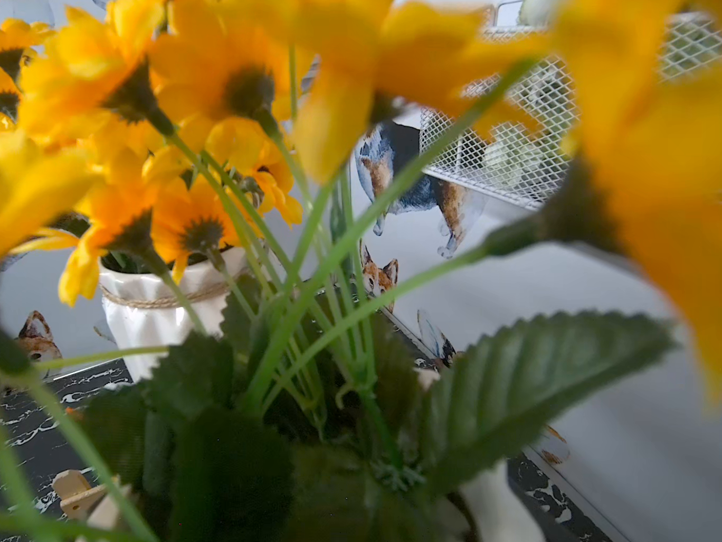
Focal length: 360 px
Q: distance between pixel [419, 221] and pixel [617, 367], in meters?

approx. 0.551 m

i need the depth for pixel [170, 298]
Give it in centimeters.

approx. 14.2 cm

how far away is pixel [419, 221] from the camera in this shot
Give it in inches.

approx. 24.0 in

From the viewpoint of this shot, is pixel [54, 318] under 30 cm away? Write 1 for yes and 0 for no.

0

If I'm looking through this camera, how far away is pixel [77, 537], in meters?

approx. 0.059 m

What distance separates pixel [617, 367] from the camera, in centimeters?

approx. 6.7 cm

